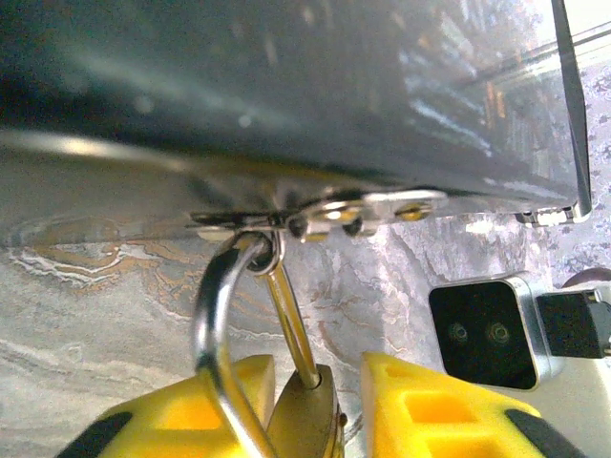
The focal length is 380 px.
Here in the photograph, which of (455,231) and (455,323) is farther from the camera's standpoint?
(455,231)

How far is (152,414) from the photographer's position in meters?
0.063

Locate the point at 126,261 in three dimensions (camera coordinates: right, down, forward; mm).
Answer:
(-48, 8, 96)

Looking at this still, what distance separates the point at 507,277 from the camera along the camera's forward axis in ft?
0.471

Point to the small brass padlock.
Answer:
(307,415)

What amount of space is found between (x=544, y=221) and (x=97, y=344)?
398mm

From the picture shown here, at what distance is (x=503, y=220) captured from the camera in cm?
36.3

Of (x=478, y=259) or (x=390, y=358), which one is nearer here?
(x=390, y=358)

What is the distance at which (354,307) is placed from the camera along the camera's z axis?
0.167 meters

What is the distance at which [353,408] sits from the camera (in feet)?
0.523

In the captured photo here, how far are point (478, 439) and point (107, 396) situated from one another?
0.269ft

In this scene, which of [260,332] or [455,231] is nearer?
[260,332]

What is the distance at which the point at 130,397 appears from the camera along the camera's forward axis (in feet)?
0.306

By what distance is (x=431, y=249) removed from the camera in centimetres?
23.3

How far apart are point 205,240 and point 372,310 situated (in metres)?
0.095

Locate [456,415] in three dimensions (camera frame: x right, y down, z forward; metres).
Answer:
(0.026, 0.033, 0.067)

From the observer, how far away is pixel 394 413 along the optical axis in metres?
0.062

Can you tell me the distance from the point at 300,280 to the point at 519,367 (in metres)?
0.087
